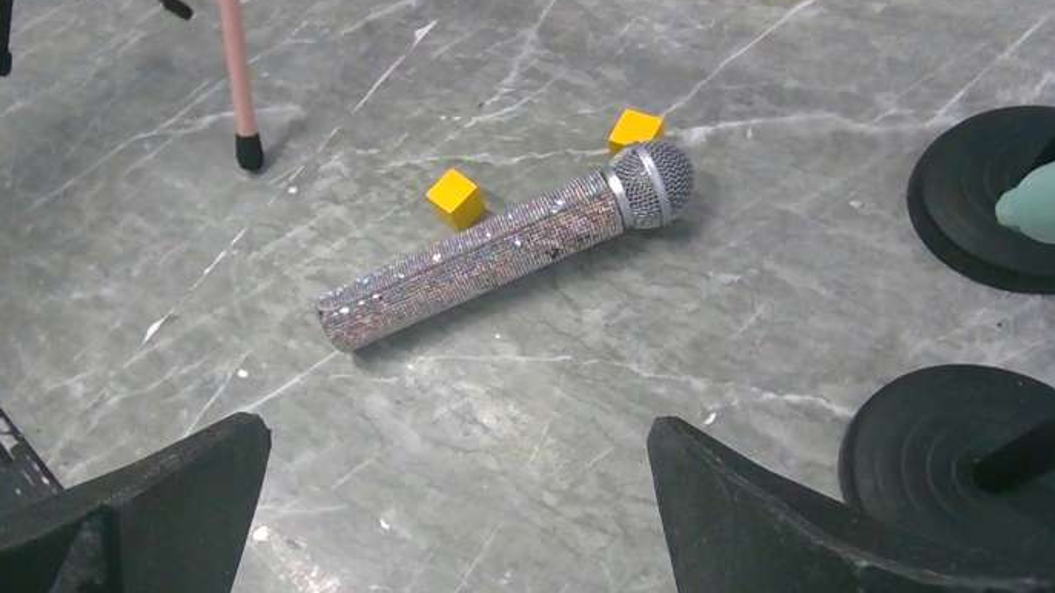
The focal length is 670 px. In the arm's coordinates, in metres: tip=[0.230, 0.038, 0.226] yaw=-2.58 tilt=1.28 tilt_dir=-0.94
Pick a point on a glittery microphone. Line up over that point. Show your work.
Glittery microphone: pixel (627, 197)
Going straight down, the gripper lands at: (574, 546)
Error right in the image ≈ 0.045 m
Error up in the image ≈ 0.181 m
Image right, in the arm's axes = (cos(yaw), sin(yaw)) = (cos(-2.58), sin(-2.58)) = (-0.846, -0.533)
Image up, in the arm's axes = (-sin(yaw), cos(yaw)) = (0.533, -0.846)
Move = error right × image right + error up × image up = 0.045 × (-0.846, -0.533) + 0.181 × (0.533, -0.846) = (0.058, -0.177) m
Target = tip + move = (0.230, 0.038) + (0.058, -0.177) = (0.288, -0.139) m
Length of the move = √(0.058² + (-0.177)²) = 0.186 m
Lined up to begin with (within 0.02 m)? 0.186 ≥ 0.02, so no
